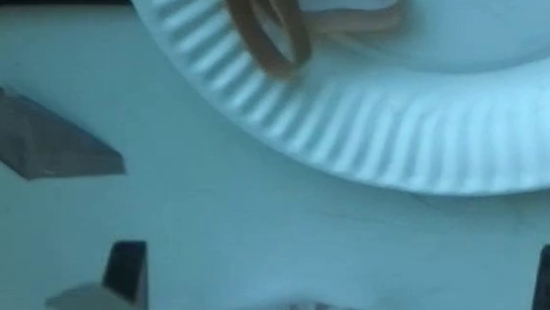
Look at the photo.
> Please tell me the depth of the grey scrap seen at (x=36, y=134) as seen from the camera.
28.9cm
> Which is nearer to us in this shot, point (x=188, y=287) or point (x=224, y=122)?
point (x=224, y=122)
> camera to point (x=207, y=66) distance pls
24.9cm
> Checking: how far is point (x=281, y=70) from my camera right now?
25.0cm
